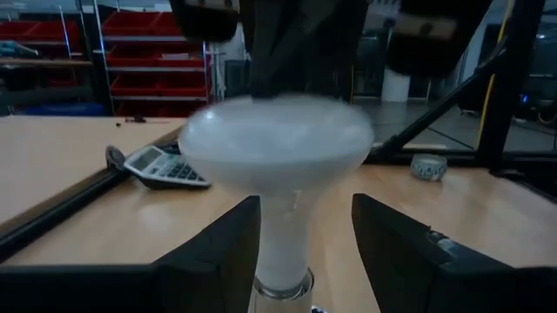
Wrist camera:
How far is the point at (455,187) to the point at (474,292), in cm?
53.2 centimetres
Which is farther from the spot the photo was taken from, the point at (474,292) or the point at (345,149)?
The point at (345,149)
At what distance from the camera does the point at (143,28) appear, in cm?
298.8 centimetres
From the point at (345,149), how far is the point at (143,28), in cm?
353.3 centimetres
depth of the point at (105,234)
[cm]
34.4 centimetres
